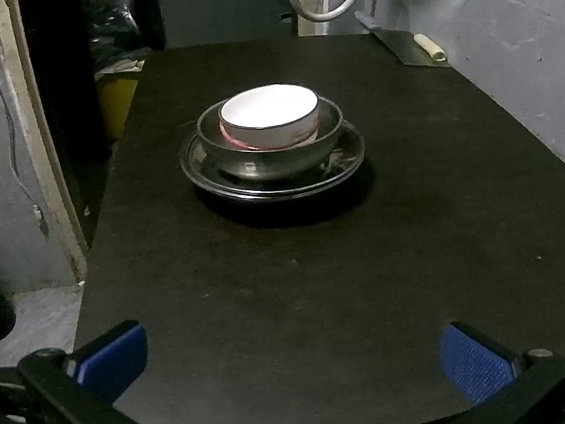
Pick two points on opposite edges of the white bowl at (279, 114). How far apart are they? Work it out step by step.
Physical size ≈ 8.2 cm
Opposite edges: (220, 116), (318, 116)
Size in the image = 318 - 220 = 98 px
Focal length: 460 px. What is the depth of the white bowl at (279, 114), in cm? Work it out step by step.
Distance from the camera = focal length × physical size / size in the image = 460 × 8.2 / 98 = 38.5 cm
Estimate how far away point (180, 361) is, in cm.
27.1
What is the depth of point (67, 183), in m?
1.20
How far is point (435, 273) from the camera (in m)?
0.33
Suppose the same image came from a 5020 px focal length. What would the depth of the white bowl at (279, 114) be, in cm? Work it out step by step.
Distance from the camera = focal length × physical size / size in the image = 5020 × 8.2 / 98 = 420.0 cm
